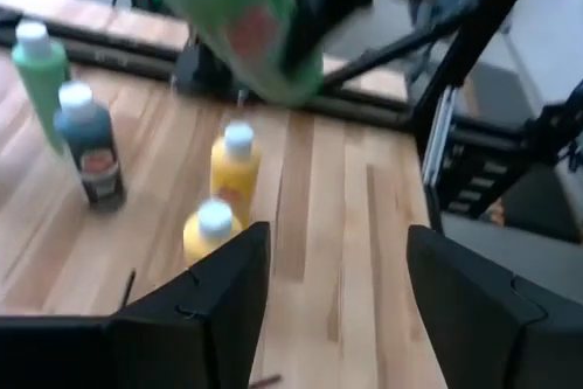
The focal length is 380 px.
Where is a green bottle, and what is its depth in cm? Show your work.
Pixel: (39, 54)
Edges: (28, 93), (69, 75)
Span in the image = √((69 - 28)² + (93 - 75)²) = 45 px
Real span ≈ 4.9 cm
Depth = focal length × real span / span in the image = 380 × 4.9 / 45 = 41.4 cm
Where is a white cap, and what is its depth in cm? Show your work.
Pixel: (215, 212)
Edges: (214, 199), (214, 240)
Span in the image = 240 - 199 = 41 px
Real span ≈ 3.3 cm
Depth = focal length × real span / span in the image = 380 × 3.3 / 41 = 30.6 cm
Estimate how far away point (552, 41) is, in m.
2.408
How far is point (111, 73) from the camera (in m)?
0.603
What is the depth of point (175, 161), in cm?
52.3
